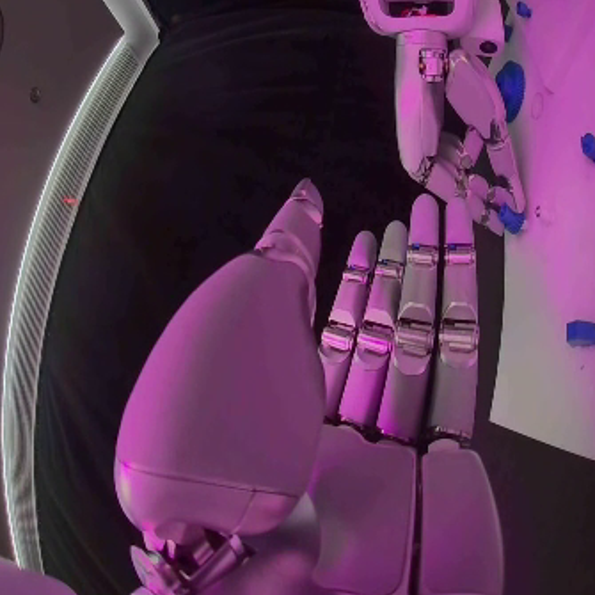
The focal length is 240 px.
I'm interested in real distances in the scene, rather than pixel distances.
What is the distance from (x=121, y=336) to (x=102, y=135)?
96.0cm

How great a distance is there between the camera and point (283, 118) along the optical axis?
2.286ft

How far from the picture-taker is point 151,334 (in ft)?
2.200

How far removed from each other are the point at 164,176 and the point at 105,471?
0.913 meters

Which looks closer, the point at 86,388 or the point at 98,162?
the point at 86,388

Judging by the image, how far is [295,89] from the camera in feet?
2.329

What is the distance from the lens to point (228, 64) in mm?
813

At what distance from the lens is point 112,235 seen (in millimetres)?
786

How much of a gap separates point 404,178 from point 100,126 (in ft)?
4.840

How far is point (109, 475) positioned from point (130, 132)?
1.205 meters

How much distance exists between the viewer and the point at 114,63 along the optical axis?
2.781 ft

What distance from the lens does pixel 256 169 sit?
0.683 metres

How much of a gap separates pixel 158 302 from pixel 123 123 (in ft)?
3.004

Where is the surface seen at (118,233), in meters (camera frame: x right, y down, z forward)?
(-0.710, -0.196, 0.779)

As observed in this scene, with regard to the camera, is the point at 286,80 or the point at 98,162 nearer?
the point at 286,80

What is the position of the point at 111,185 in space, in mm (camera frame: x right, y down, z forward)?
(-850, -400, 849)

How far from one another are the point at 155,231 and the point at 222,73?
1.988 ft

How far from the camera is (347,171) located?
62.0 centimetres

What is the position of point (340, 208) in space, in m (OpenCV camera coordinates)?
(0.112, -0.185, 0.608)

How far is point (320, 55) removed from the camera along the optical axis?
28.28 inches
